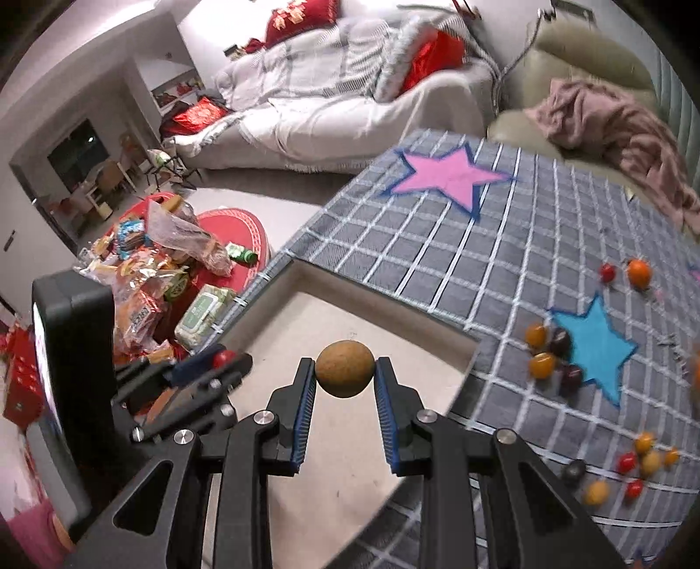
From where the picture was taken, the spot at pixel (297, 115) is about 1.105m away.
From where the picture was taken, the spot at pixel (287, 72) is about 1.388m away.
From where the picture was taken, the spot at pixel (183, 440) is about 0.062m away.
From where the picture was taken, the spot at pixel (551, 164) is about 0.342m away.
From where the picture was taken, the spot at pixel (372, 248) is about 0.314m away.
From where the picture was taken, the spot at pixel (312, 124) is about 1.029m away.
